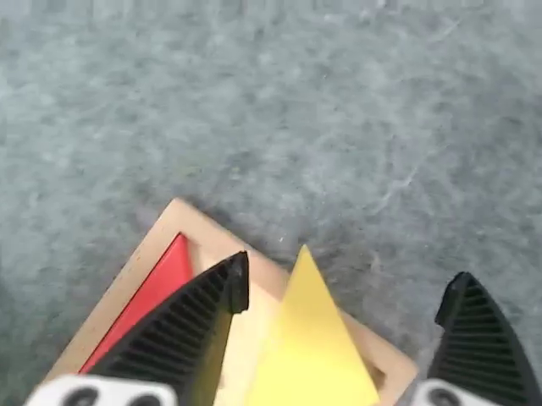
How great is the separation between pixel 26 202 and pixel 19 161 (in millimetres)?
17

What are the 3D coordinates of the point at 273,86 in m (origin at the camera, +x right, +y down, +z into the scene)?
(0.003, -0.046, 0.157)

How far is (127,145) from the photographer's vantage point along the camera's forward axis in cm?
15.7

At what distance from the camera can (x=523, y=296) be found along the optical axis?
0.17 metres

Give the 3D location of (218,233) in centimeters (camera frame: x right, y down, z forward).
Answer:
(-1.9, 1.4, 15.2)

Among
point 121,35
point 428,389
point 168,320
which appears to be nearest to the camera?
point 428,389

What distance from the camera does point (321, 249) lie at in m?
0.16

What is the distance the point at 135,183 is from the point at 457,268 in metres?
0.14

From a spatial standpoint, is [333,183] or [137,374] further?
[333,183]

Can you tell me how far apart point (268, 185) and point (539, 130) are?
0.382 feet

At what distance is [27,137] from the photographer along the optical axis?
157mm

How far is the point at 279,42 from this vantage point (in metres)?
0.16

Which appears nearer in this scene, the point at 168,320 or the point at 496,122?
the point at 168,320

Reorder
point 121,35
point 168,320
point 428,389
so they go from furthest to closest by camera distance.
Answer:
point 121,35 > point 168,320 > point 428,389

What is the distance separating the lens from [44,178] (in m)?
0.16

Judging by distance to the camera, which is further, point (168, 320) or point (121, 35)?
point (121, 35)

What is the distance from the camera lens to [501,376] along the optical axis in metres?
0.08

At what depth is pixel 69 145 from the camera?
0.16 metres

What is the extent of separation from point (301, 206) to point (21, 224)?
11.6 cm

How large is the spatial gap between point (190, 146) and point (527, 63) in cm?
14.3

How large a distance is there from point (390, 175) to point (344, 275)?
0.152 feet

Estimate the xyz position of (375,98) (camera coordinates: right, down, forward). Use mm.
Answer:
(45, -41, 159)

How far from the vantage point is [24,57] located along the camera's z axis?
6.10 inches
